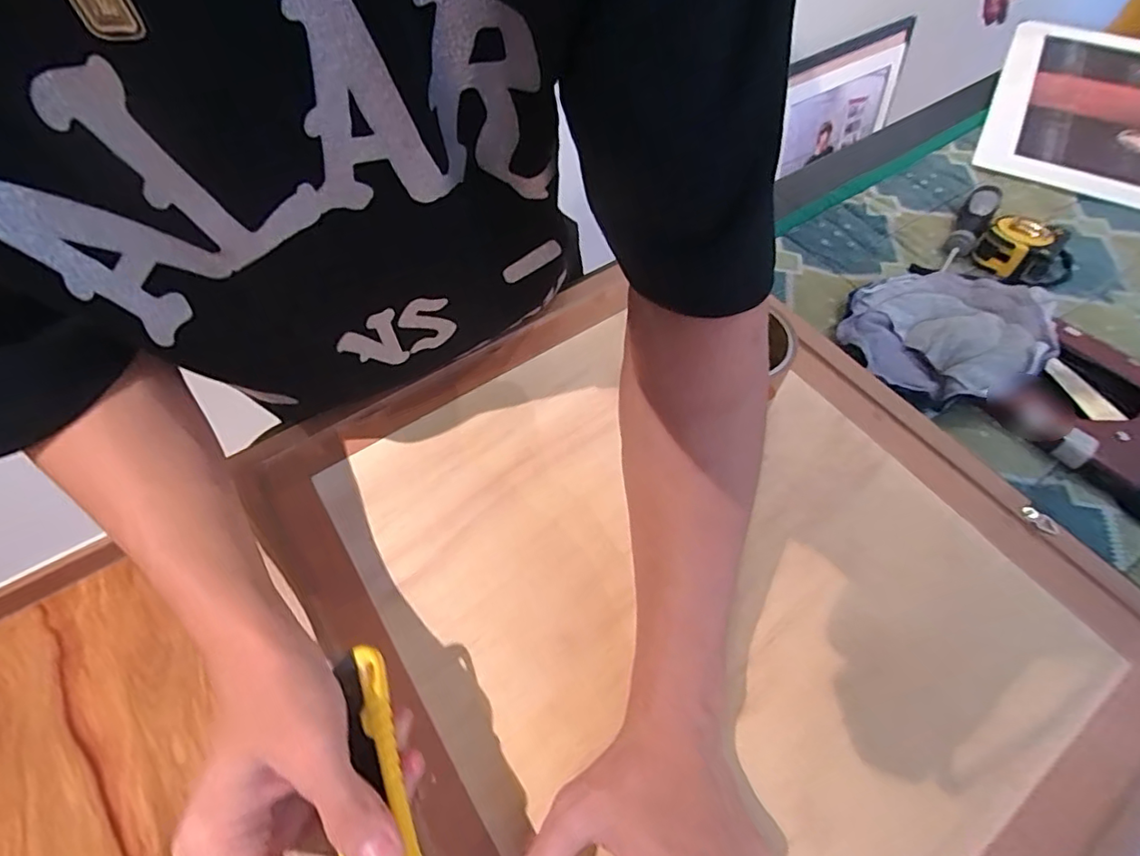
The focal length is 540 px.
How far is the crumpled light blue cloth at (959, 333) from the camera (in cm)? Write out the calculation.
Edge pixels: (834, 338), (1056, 329)
Actual size ≈ 18.7 cm
Size in the image = √((1056 − 834)² + (338 − 329)²) = 222 px
Depth = focal length × actual size ÷ size in the image = 540 × 18.7 ÷ 222 = 45.5 cm
